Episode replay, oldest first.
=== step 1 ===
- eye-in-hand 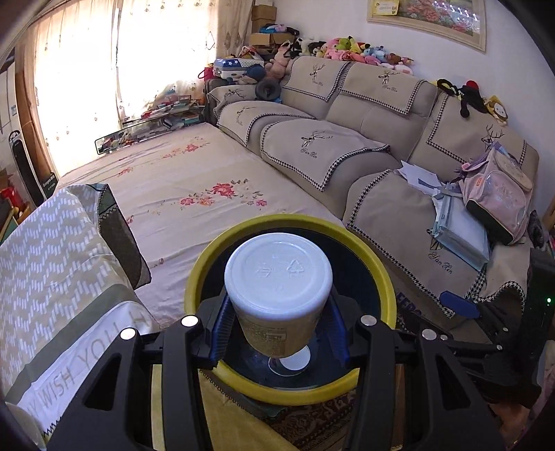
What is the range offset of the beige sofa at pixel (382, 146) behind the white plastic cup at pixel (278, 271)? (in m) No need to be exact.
by 0.97 metres
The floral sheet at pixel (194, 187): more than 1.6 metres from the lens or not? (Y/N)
N
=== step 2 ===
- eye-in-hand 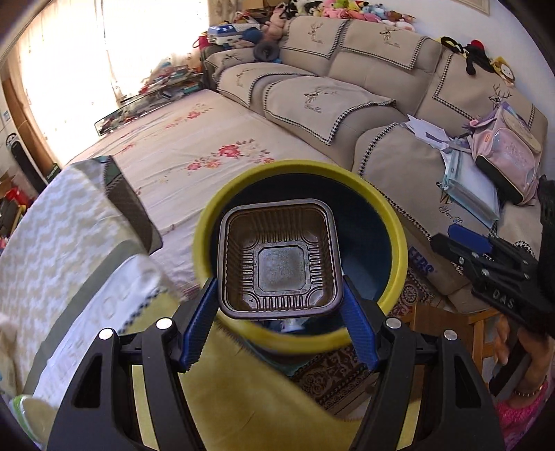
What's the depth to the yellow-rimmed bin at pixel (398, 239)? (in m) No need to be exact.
Roughly 0.21 metres from the viewpoint.
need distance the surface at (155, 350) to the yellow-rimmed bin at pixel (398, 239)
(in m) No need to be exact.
Straight line: 0.24 metres.
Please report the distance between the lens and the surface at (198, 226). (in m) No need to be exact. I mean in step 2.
Looks like 0.22 metres.
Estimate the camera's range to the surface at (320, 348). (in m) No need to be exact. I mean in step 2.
I'd estimate 0.15 metres.
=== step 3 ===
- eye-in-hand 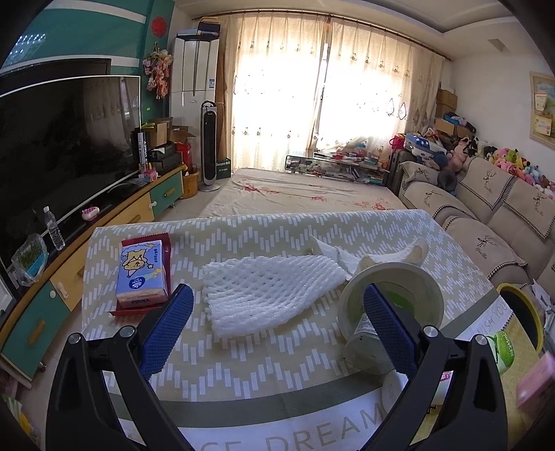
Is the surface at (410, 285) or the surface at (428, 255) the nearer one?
The surface at (410, 285), by the look of it.
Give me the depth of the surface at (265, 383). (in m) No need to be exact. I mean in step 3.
0.13 metres or so.
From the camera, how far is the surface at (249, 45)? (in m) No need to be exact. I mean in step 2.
Around 1.42 metres.
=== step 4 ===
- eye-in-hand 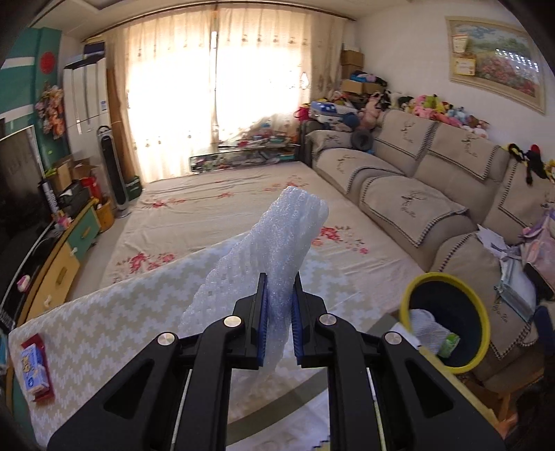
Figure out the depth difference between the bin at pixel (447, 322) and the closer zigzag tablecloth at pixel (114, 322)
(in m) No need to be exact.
by 0.14 metres
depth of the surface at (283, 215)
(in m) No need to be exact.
Estimated at 0.11 metres.
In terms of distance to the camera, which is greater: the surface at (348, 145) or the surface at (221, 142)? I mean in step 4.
The surface at (221, 142).
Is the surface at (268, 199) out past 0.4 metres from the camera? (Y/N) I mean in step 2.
N
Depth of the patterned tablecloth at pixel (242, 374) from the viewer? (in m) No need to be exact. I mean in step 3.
Looks like 0.14 metres.
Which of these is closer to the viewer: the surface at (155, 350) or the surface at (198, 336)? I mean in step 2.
It looks like the surface at (155, 350) is nearer.
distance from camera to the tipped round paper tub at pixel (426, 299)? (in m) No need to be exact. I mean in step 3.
0.13 metres.
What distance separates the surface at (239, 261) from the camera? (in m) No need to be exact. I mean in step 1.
Approximately 0.09 metres.
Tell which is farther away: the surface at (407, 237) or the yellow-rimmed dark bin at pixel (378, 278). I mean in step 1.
The surface at (407, 237) is further away.
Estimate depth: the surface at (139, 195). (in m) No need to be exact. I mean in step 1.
Close to 1.07 metres.
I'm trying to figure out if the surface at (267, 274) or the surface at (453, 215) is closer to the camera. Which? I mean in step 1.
The surface at (267, 274), I think.
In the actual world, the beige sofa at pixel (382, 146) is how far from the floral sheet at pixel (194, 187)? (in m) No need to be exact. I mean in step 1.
My estimate is 1.11 metres.
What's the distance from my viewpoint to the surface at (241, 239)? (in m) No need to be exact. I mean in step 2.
It's 0.13 metres away.
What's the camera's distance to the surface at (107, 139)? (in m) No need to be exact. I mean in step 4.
Depth: 1.41 metres.
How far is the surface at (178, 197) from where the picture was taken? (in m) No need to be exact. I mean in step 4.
Close to 1.70 metres.
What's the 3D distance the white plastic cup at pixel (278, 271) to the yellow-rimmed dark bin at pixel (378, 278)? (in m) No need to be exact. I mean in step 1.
About 0.19 metres, straight-line.
